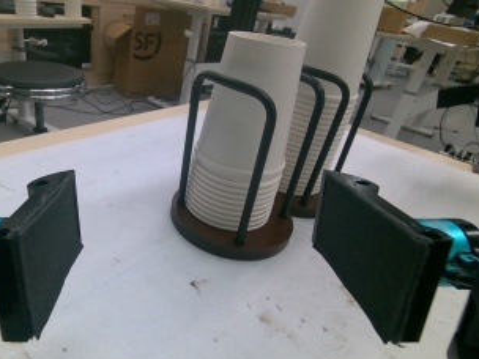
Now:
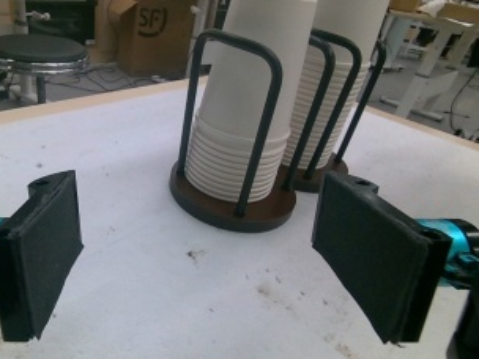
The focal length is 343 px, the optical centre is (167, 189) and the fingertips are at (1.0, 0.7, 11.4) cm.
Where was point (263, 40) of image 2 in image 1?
[257, 82]
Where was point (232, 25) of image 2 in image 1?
[227, 69]
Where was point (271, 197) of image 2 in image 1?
[269, 225]
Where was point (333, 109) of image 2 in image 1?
[325, 139]
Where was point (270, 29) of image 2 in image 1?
[263, 72]
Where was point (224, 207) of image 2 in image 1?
[224, 236]
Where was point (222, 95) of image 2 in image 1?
[220, 131]
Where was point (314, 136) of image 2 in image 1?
[308, 164]
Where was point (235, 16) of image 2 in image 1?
[230, 61]
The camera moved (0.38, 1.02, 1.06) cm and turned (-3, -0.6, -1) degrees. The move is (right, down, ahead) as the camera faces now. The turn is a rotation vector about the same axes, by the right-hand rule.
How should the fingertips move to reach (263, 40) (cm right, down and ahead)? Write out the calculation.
In image 1: (257, 82)
Lens distortion: small
With the camera's turn undone = (257, 82) rotated by (3, 0.6, 1) degrees = (265, 63)
Shift in y = 63 - 40 = 23 px
Pixels from centre = 63 - 189 = -126 px
Depth = (focal length * move down - pixels from centre * move ahead) / shift = (343 * 1.02 - (-126) * 1.06) / 23 = (349.86 - (-133.56)) / 23 = 483.42 / 23 = 21.0 cm
Right of the camera = (x - centre x) * depth / focal length = (263 - 167) * 21.0 / 343 = 5.9 cm
Down from the camera = (y - centre y) * depth / focal length = (40 - 189) * 21.0 / 343 = -9.1 cm
From the fingertips = (right, down, depth) - fingertips = (5.9, -9.1, 21.0) - (1.0, 0.7, 11.4) = (4.9, -9.8, 9.6) cm
Between the fingers? no
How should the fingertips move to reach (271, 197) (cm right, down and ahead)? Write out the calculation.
In image 1: (269, 225)
Lens distortion: small
With the camera's turn undone = (269, 225) rotated by (3, 0.6, 1) degrees = (272, 209)
Shift in y = 209 - 197 = 12 px
Pixels from centre = 209 - 189 = 20 px
Depth = (focal length * move down - pixels from centre * move ahead) / shift = (343 * 1.02 - 20 * 1.06) / 12 = (349.86 - 21.2) / 12 = 328.66 / 12 = 27.4 cm
Right of the camera = (x - centre x) * depth / focal length = (271 - 167) * 27.4 / 343 = 8.3 cm
Down from the camera = (y - centre y) * depth / focal length = (197 - 189) * 27.4 / 343 = 0.6 cm
From the fingertips = (right, down, depth) - fingertips = (8.3, 0.6, 27.4) - (1.0, 0.7, 11.4) = (7.3, -0.1, 16.0) cm
Between the fingers? no
